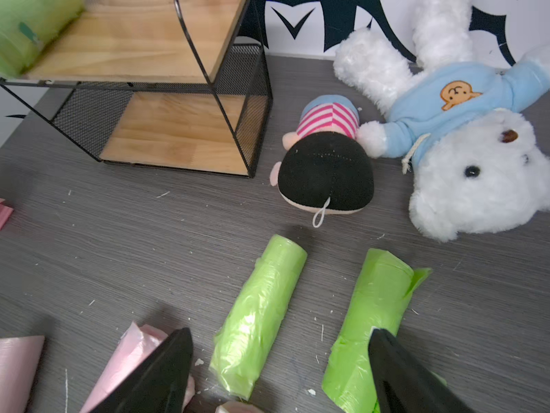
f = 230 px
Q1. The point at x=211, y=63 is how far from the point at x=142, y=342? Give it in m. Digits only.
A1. 0.287

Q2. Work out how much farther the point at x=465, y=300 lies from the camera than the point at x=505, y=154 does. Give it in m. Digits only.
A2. 0.046

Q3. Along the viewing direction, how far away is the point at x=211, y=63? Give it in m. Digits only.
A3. 0.232

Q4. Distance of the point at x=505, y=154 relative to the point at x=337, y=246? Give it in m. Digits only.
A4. 0.189

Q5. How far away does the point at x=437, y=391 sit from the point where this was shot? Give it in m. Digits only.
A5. 0.059

